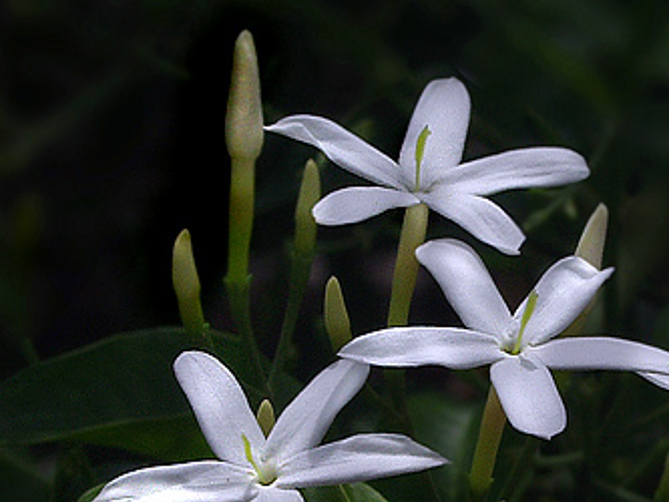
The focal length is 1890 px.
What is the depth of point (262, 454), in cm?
18.9
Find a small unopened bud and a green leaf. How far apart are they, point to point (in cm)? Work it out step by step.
Small unopened bud: at (244, 103), depth ≈ 21.2 cm
Green leaf: at (87, 398), depth ≈ 21.0 cm
Difference in the image plane ≈ 3.7 cm
Depth difference = 21.2 - 21.0 = 0.2 cm
Total distance = √(difference in the image plane² + depth difference²) = √(3.7² + 0.2²) = 3.7 cm
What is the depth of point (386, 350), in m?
0.185
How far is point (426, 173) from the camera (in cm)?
20.8
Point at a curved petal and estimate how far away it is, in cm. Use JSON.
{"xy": [179, 488], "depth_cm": 18.3}
